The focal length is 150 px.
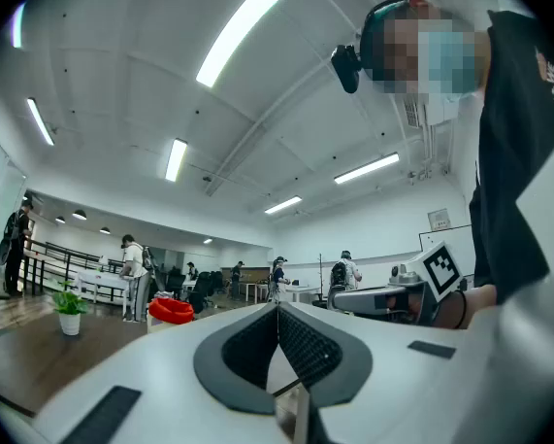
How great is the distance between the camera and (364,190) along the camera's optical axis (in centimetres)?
330.4

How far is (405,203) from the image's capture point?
2.83 meters

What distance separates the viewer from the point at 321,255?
4129 mm

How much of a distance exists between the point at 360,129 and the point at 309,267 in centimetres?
379.4

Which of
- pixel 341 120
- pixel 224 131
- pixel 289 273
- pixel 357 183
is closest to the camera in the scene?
pixel 341 120

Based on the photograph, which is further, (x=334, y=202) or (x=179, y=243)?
(x=179, y=243)

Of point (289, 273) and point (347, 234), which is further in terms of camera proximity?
point (289, 273)

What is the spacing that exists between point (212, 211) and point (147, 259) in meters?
2.43

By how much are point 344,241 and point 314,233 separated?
0.99 meters

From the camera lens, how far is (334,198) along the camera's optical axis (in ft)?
12.48

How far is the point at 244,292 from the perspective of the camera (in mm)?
5603

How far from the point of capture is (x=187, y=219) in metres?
3.70

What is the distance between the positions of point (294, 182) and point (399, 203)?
2663 millimetres

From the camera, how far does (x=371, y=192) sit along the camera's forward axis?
3485 millimetres

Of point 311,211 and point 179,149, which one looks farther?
point 311,211

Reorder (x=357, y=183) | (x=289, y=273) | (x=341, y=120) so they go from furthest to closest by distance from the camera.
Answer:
(x=289, y=273)
(x=357, y=183)
(x=341, y=120)

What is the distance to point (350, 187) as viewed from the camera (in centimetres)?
350.4

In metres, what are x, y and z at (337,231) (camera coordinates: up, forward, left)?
(-0.264, 3.964, -1.698)

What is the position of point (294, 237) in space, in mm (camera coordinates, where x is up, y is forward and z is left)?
(-533, 4993, -603)

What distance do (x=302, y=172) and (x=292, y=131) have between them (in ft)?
3.68

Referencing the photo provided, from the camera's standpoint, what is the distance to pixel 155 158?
2.90 metres

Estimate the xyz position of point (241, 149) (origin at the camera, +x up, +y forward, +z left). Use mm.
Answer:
(1556, 2911, 754)

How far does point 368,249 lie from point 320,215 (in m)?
1.74
